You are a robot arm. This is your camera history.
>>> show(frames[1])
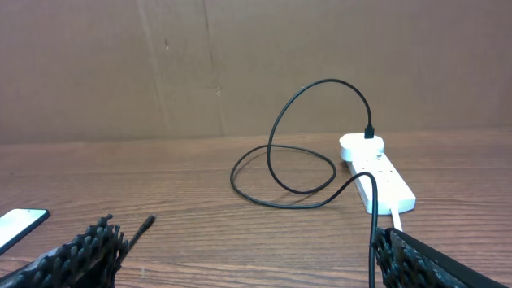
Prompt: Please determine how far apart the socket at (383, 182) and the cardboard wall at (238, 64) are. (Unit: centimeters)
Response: 37.4

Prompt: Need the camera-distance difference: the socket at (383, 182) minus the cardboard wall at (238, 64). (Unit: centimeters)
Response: -18.7

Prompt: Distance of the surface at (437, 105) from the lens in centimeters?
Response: 57.0

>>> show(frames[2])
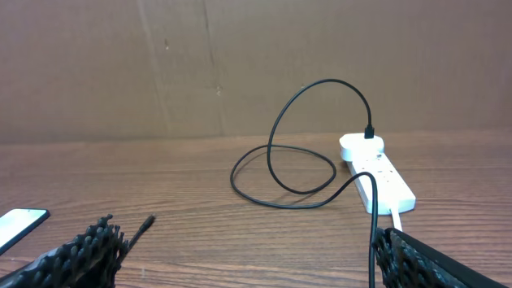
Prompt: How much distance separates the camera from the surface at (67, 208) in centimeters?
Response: 43.6

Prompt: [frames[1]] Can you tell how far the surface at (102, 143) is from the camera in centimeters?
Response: 69.2

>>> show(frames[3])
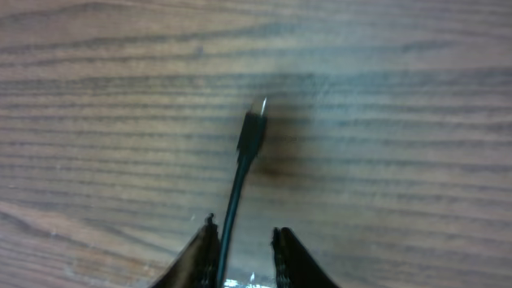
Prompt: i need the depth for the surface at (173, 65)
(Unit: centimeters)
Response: 13.9

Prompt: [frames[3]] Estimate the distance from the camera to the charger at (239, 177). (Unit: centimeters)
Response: 13.5

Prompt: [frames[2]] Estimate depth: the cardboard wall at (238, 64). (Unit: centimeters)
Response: 57.8

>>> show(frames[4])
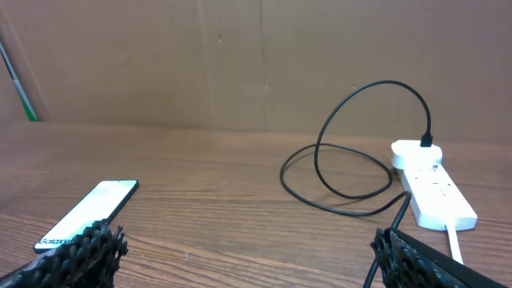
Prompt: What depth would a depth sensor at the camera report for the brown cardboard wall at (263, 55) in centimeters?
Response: 58.2

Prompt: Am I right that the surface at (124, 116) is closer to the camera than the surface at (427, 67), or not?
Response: nope

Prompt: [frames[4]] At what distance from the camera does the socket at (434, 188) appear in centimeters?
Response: 36.7

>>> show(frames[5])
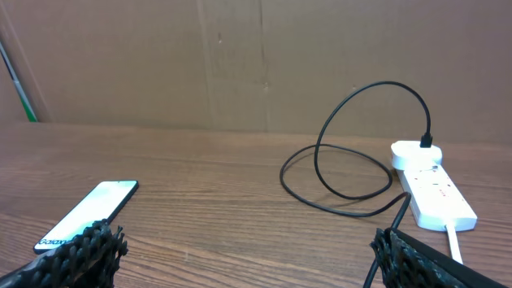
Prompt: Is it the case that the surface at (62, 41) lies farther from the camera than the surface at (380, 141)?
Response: yep

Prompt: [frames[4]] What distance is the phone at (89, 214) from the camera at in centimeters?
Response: 39.4

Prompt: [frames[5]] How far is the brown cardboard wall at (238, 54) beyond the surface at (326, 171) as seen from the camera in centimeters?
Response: 12.6

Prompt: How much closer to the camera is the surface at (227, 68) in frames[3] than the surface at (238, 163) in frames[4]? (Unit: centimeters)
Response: 38.5

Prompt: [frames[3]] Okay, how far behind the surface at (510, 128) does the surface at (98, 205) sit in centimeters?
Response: 2.1

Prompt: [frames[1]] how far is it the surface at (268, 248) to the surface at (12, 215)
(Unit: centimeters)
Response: 41.6

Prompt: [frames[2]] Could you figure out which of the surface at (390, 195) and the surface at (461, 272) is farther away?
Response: surface at (390, 195)

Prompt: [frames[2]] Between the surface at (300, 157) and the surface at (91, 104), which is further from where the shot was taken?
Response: surface at (91, 104)

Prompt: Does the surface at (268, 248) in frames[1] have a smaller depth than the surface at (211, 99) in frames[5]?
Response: yep

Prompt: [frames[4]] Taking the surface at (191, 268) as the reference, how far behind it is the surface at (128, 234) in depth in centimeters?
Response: 5.6

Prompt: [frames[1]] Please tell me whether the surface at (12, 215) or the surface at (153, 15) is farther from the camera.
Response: surface at (153, 15)

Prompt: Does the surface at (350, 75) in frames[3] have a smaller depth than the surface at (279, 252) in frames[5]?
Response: yep

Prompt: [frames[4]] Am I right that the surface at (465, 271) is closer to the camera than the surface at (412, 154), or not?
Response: yep

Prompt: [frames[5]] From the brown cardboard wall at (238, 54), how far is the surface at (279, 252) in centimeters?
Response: 43.9

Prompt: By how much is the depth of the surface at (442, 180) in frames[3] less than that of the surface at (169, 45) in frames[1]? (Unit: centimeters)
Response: 44.6

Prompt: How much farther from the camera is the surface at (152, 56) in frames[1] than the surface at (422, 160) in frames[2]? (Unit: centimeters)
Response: 11.9

